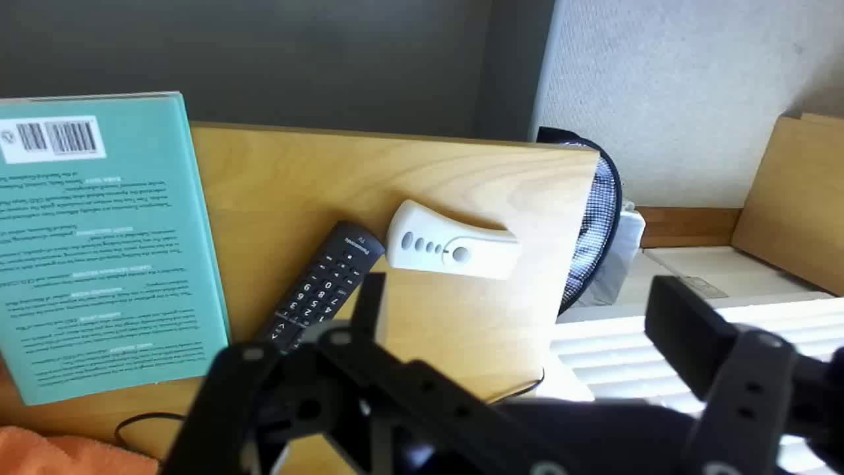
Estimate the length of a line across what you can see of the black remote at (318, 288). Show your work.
True span ≈ 4.4 cm
Edge pixels: (300, 275), (340, 305)
Span in the image = sqrt((340 - 300)^2 + (305 - 275)^2) = 50 px
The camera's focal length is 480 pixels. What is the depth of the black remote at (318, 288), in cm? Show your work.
Depth = focal length * true span / span in the image = 480 * 4.4 / 50 = 42.2 cm
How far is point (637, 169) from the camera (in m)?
1.423
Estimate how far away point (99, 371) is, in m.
0.397
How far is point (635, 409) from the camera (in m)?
0.097
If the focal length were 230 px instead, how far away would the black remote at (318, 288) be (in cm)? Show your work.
Depth = focal length * true span / span in the image = 230 * 4.4 / 50 = 20.2 cm
